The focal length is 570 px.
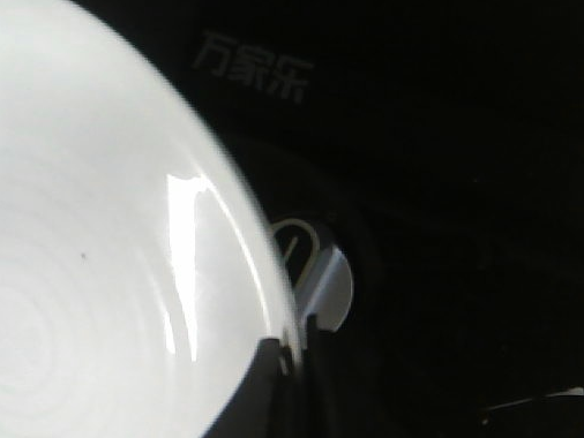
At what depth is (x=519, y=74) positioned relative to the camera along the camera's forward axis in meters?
0.184

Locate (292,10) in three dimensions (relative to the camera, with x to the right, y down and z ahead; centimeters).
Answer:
(0.0, -7.4, 20.3)

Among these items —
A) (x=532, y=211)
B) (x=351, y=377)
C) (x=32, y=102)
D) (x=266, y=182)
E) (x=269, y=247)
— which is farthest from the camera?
(x=266, y=182)

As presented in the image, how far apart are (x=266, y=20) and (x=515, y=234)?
0.113 meters

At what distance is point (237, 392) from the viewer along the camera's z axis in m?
0.091

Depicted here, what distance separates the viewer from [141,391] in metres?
0.142

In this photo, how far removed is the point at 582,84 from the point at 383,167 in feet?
0.215

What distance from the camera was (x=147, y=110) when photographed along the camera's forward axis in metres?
0.128

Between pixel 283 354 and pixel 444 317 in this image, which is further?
pixel 444 317

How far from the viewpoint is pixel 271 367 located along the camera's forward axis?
0.097m

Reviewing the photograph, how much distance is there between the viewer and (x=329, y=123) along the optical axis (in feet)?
0.647

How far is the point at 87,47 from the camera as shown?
5.04 inches

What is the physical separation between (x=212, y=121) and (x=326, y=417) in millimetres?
145

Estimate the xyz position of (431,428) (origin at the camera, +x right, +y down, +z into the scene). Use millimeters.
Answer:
(45, 68, 185)

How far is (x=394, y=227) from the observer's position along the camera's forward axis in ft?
0.626

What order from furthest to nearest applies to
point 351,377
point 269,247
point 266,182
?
1. point 266,182
2. point 269,247
3. point 351,377

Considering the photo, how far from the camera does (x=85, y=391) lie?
0.487 ft

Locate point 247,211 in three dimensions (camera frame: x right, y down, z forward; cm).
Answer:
(-0.9, -0.2, 12.0)

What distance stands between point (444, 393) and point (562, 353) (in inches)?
1.49

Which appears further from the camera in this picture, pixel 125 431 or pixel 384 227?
pixel 384 227

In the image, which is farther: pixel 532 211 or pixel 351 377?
pixel 532 211

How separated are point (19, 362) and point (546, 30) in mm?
185
